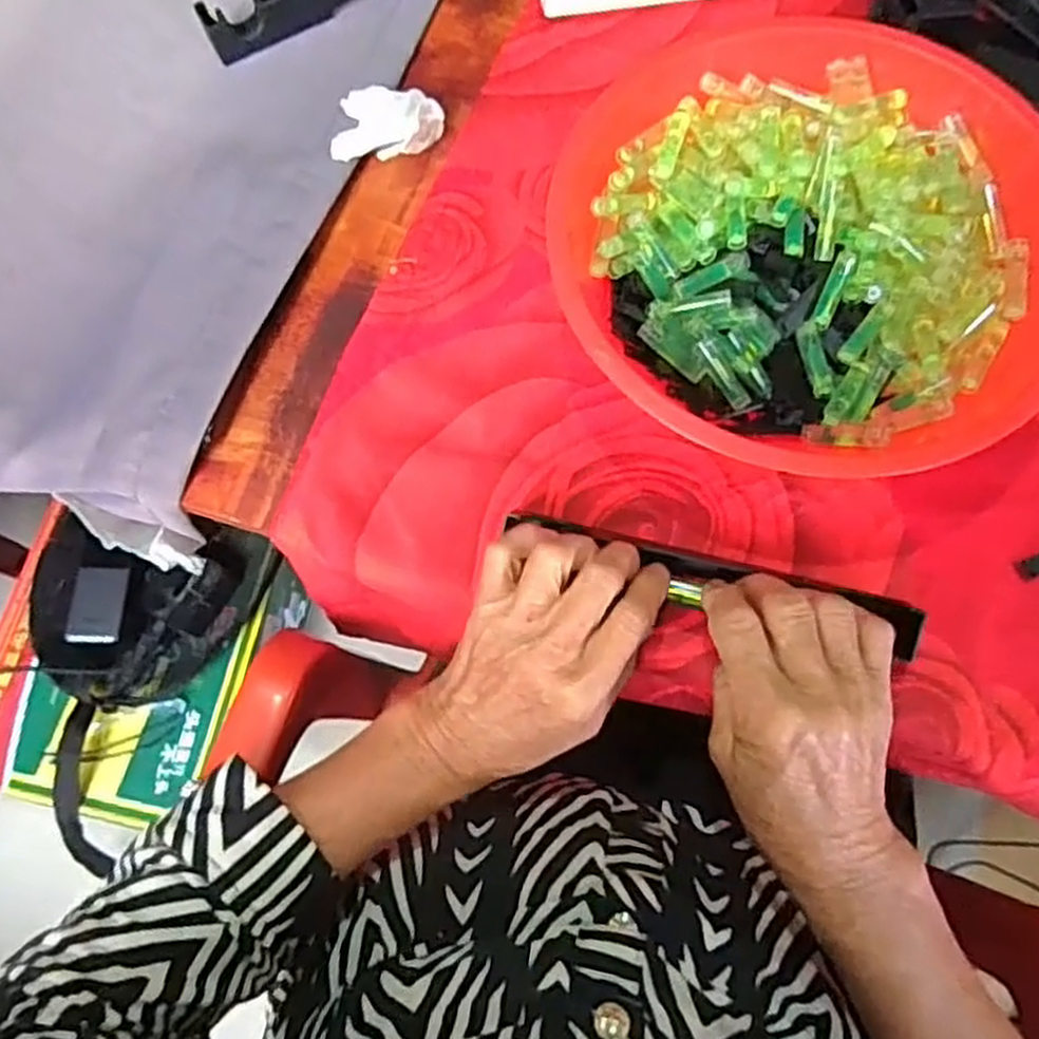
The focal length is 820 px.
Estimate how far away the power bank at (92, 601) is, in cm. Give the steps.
Endpoints: (104, 566), (89, 644)
Real size ≈ 7.9 cm
Size in pixels = √((104 - 89)² + (644 - 566)²) = 79 px
Depth = focal length · real size / size in pixels = 820 · 7.9 / 79 = 82.0 cm
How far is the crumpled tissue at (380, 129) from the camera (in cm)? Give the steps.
Endpoints: (331, 139), (443, 133)
Real size ≈ 6.6 cm
Size in pixels = √((443 - 331)² + (139 - 133)²) = 112 px
Depth = focal length · real size / size in pixels = 820 · 6.6 / 112 = 48.3 cm
